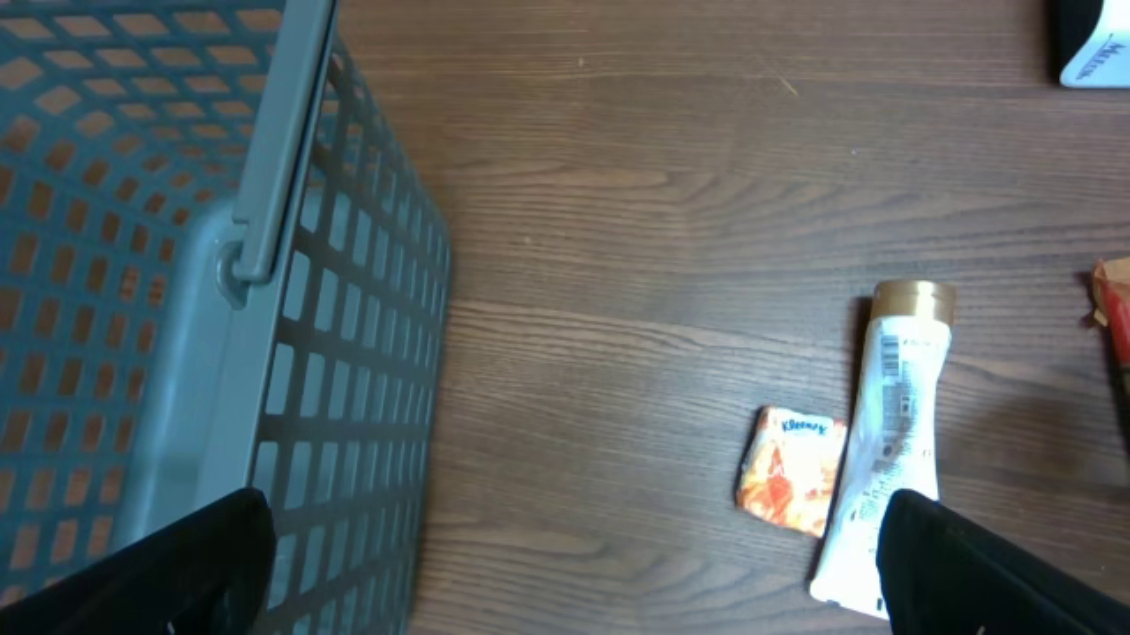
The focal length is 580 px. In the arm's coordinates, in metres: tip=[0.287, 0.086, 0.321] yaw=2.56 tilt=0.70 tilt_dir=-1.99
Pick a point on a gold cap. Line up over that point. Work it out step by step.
Gold cap: at (920, 298)
Going straight down, the gripper lands at: (628, 473)
Error right in the image: about 0.186 m
Error up in the image: about 0.109 m
Image right, in the arm's axes = (cos(yaw), sin(yaw)) = (cos(2.56), sin(2.56)) = (-0.836, 0.549)
Image up, in the arm's axes = (-sin(yaw), cos(yaw)) = (-0.549, -0.836)
Move = error right * image right + error up * image up = 0.186 * (-0.836, 0.549) + 0.109 * (-0.549, -0.836) = (-0.215, 0.011) m
Target = tip + move = (0.287, 0.086) + (-0.215, 0.011) = (0.072, 0.097) m
Length of the move = sqrt((-0.215)^2 + 0.011^2) = 0.215 m
Lined up before the move (within 0.02 m)? 0.215 >= 0.02, so no
